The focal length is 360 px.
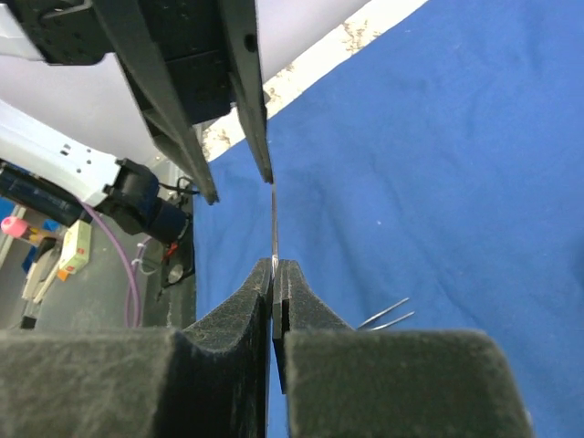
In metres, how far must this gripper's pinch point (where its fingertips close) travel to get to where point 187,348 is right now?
0.12

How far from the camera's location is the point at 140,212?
51.2 cm

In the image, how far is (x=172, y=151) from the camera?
22.8 cm

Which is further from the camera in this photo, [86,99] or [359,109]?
[86,99]

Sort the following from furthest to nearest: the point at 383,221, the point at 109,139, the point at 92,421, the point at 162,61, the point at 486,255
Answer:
the point at 109,139 → the point at 383,221 → the point at 486,255 → the point at 162,61 → the point at 92,421

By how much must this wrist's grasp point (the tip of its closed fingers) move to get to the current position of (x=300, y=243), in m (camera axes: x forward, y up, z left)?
(0.277, -0.008, -0.015)

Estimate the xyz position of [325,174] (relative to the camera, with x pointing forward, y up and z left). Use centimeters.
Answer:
(45.7, 5.8, -4.0)

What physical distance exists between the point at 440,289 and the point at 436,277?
1.1 centimetres

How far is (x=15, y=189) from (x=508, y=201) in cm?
84.7

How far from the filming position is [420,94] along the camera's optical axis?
1.416 feet

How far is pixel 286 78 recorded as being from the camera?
65.1cm

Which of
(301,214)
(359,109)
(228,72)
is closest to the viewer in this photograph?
(228,72)

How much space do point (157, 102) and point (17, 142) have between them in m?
0.34

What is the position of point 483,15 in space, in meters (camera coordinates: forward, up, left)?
(0.435, 0.252, -0.232)

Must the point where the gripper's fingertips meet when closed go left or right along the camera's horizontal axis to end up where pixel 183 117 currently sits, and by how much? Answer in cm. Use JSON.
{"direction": "left", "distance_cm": 5.5}

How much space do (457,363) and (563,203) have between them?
32.3 centimetres

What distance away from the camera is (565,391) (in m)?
0.23

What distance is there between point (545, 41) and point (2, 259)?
1.35 m

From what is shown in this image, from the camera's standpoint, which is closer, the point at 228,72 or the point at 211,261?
the point at 228,72

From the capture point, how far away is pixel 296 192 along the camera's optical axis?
47.4cm

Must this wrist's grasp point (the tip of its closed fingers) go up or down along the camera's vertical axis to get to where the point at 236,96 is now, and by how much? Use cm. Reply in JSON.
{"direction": "up", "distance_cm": 9.5}

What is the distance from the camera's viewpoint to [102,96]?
704 mm

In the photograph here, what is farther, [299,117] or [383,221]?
[299,117]

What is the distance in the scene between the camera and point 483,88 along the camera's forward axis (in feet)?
1.26

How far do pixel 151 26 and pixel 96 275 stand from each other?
65.0 centimetres

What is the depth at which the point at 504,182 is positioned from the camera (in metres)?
0.32

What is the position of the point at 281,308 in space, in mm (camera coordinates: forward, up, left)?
(92, -23, 3)
